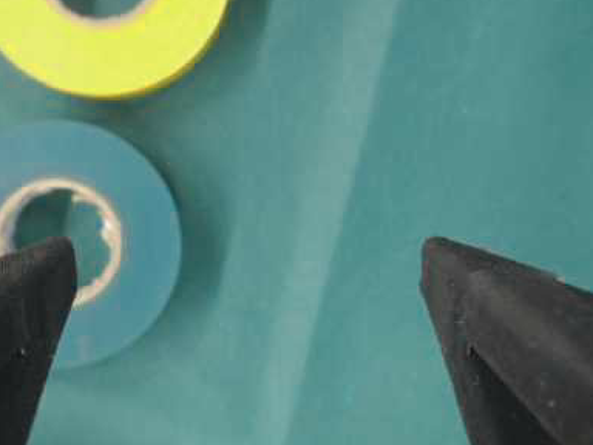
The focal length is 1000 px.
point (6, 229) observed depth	278 mm.
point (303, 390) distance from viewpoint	295 mm.
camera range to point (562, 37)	289 mm.
